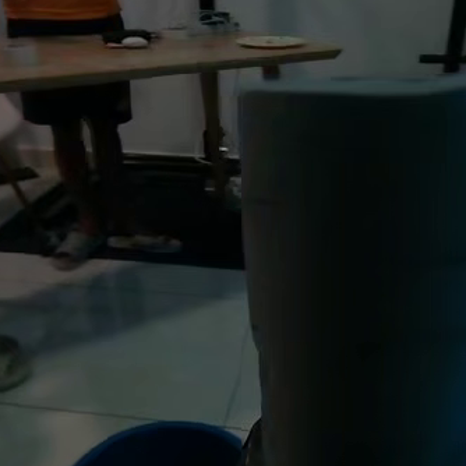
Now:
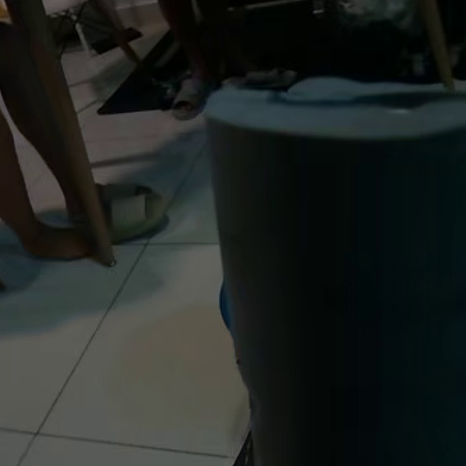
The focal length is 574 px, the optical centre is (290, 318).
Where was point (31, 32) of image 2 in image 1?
out of view
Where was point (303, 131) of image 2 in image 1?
on the gripper
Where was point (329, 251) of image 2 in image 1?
on the gripper
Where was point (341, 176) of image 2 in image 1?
on the gripper
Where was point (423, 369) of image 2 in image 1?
on the gripper
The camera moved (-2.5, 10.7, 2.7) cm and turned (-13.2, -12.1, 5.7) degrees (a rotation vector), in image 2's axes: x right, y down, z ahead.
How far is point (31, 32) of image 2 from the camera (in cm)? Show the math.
In image 1: out of view, so can't triangulate
Estimated depth ≈ 109.8 cm
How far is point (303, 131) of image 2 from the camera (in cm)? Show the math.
In image 1: it moves with the camera, so can't triangulate
Estimated depth ≈ 5.5 cm
